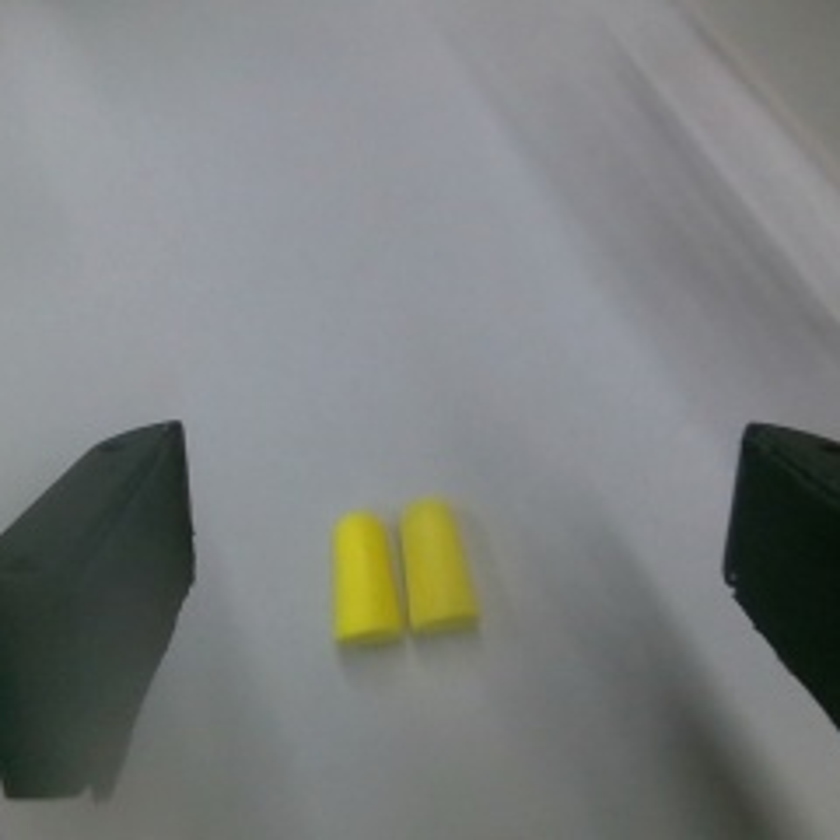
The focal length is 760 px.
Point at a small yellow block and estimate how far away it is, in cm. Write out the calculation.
Location: (439, 586)
Opposite edges: (429, 498), (446, 626)
Apparent size = sqrt((446 - 429)^2 + (626 - 498)^2) = 129 px
Actual size ≈ 2.5 cm
Depth = focal length * actual size / apparent size = 760 * 2.5 / 129 = 14.7 cm
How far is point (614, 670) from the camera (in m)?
0.134
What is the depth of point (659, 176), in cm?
17.6
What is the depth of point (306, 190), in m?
0.194
